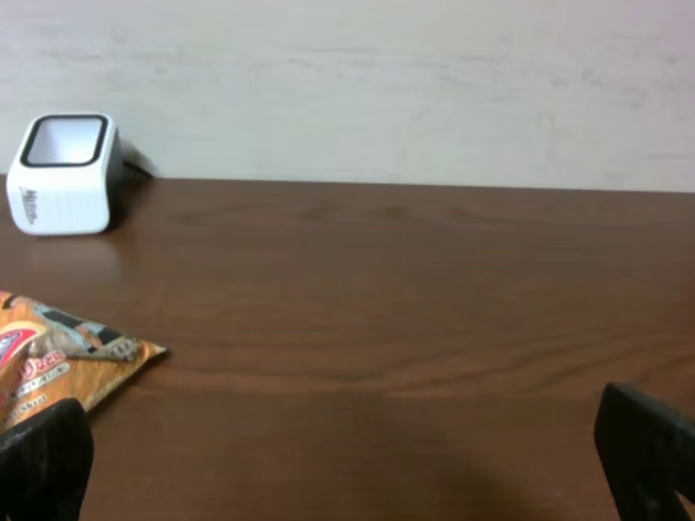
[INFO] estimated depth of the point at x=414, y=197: 22.5 inches
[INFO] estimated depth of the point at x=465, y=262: 18.0 inches
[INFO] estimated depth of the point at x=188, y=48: 20.3 inches
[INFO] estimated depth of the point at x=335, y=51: 20.6 inches
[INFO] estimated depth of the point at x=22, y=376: 10.8 inches
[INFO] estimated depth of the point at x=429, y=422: 11.8 inches
